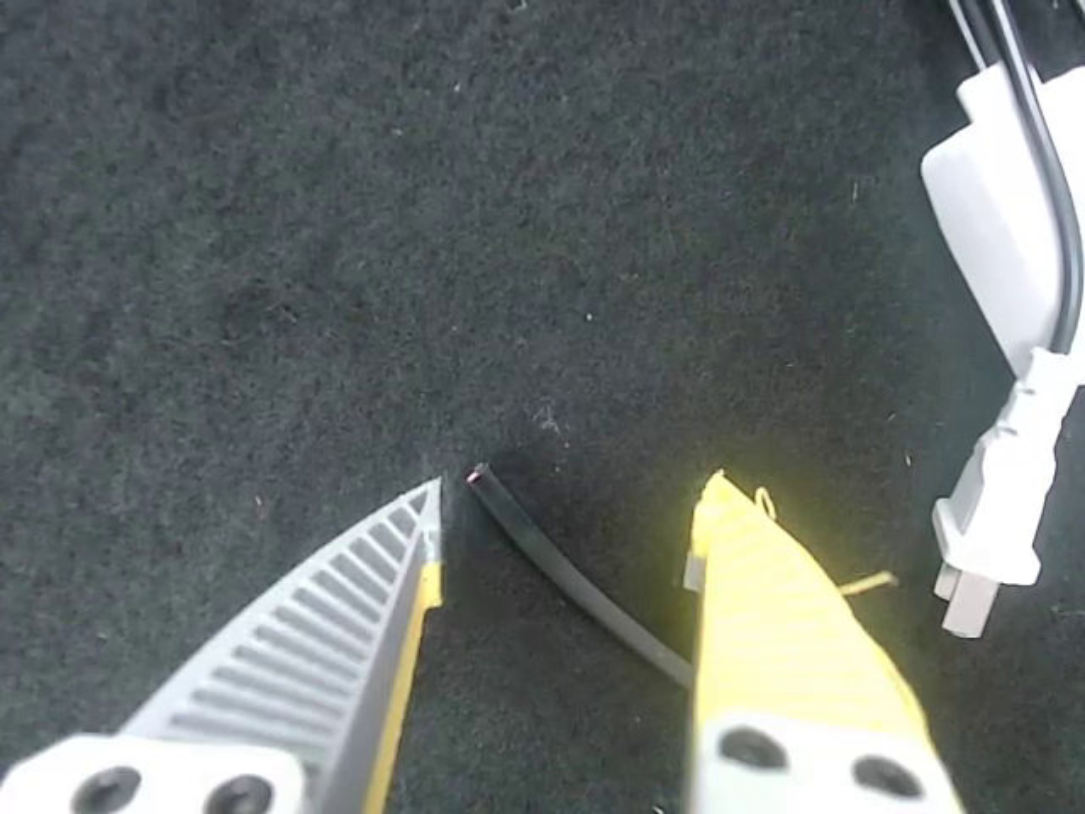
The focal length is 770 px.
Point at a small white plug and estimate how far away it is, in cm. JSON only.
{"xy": [985, 524], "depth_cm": 12.6}
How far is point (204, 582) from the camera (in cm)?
13.0
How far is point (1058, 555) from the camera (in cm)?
14.9
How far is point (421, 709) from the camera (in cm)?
13.6
